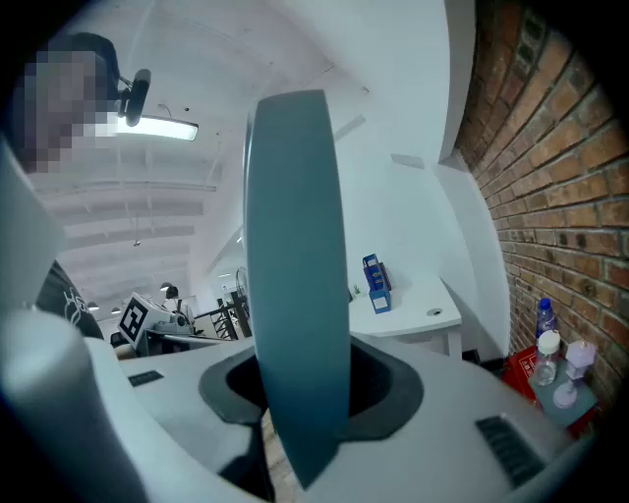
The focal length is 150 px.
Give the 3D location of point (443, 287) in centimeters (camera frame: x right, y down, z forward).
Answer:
(66.9, 17.9, 62.0)

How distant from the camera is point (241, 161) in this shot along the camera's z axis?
6.729 ft

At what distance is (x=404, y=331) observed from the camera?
0.489m

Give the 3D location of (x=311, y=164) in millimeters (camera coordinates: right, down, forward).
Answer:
(-2, -45, 68)

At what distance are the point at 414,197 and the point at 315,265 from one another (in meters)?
1.133

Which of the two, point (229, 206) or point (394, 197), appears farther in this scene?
point (229, 206)

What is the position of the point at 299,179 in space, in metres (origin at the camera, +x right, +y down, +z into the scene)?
(-0.008, -0.035, 0.067)

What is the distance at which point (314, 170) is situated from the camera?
6.8cm

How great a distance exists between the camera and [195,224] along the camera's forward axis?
144.06 inches

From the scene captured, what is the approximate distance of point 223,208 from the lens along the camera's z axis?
256.5 centimetres

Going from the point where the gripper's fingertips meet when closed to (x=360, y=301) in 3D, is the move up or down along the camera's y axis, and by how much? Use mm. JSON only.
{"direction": "down", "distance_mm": 303}

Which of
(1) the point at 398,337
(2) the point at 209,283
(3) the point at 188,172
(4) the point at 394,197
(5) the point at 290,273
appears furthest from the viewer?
(2) the point at 209,283

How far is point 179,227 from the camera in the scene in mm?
3269

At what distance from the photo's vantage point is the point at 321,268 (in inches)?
2.57

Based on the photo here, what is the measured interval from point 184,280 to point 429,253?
5.869m

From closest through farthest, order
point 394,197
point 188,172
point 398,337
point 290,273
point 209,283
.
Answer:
1. point 290,273
2. point 398,337
3. point 394,197
4. point 188,172
5. point 209,283

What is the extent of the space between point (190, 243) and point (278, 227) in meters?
5.423

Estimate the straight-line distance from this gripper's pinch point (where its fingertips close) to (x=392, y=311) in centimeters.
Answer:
72.6

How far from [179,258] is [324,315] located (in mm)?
5591

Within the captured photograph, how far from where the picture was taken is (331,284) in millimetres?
66

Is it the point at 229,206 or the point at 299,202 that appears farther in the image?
the point at 229,206

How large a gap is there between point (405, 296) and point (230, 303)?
135.71 inches

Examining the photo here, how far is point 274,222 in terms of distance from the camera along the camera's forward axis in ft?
0.208

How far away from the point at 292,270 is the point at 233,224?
2.719m

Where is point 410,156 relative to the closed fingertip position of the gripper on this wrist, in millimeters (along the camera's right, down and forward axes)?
(624, -678, 659)

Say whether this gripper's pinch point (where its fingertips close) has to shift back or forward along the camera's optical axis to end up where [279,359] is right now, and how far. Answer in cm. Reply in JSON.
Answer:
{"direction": "back", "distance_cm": 4.8}

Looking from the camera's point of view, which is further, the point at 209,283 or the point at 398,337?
the point at 209,283
